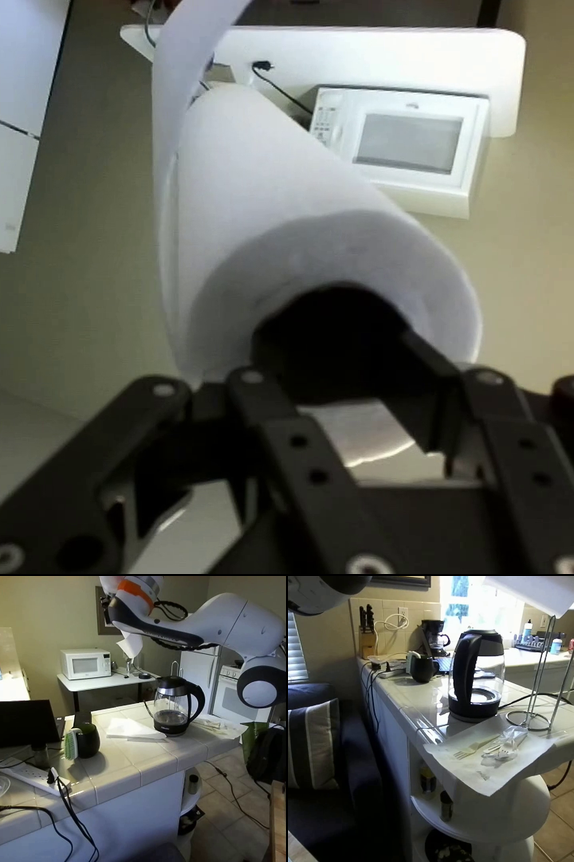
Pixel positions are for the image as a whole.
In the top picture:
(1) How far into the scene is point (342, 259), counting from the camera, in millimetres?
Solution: Somewhere near 161 mm.
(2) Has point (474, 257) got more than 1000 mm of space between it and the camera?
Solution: Yes.
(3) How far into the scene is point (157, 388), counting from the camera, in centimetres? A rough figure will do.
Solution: It's 12 cm away.
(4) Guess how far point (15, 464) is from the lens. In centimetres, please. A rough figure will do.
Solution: 195 cm, roughly.
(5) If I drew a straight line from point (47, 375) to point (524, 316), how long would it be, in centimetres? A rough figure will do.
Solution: Straight line: 206 cm.
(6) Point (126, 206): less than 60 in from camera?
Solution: No.
